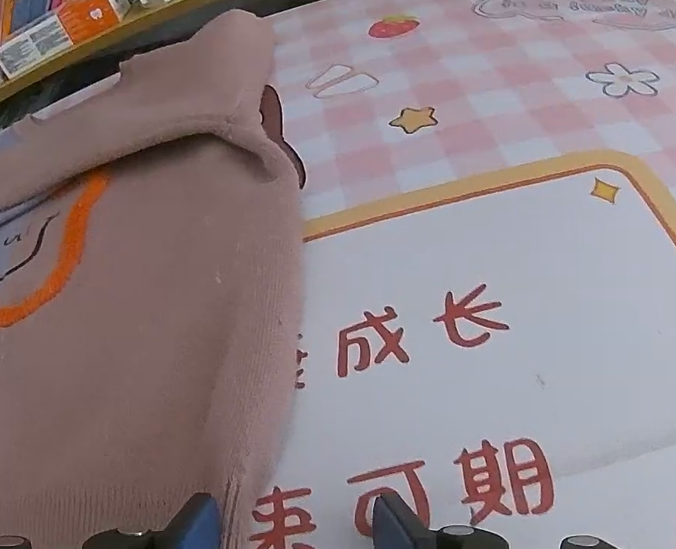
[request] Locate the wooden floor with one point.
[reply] not in the image
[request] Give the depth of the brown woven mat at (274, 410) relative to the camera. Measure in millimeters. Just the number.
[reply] brown woven mat not visible
[request] Please determine how far apart point (394, 258) and the sweater at (96, 351) are. Measure in millimeters. Just the number.
[reply] 134
